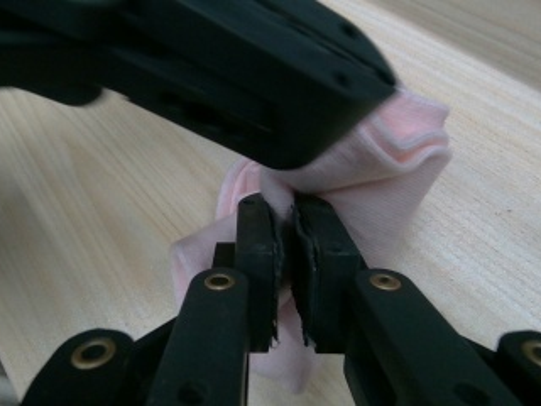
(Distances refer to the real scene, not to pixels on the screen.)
The estimated distance from pixel column 499, row 87 to pixel column 423, row 170 is 80mm.
The camera sees the fabric at pixel column 389, row 170 at a depth of 89mm.
In the comparison between pixel column 423, row 170 and pixel column 447, row 24, the closer to the camera is pixel column 423, row 170.
From the viewpoint, pixel column 499, row 87 is farther than pixel column 404, row 352 by approximately 93mm.
From the viewpoint of this photo, pixel column 501, row 51 is 149mm away.
Pixel column 39, row 278 has a depth from the camera of 139mm.
In this image, the depth of pixel column 519, row 98 is roughly 140mm.
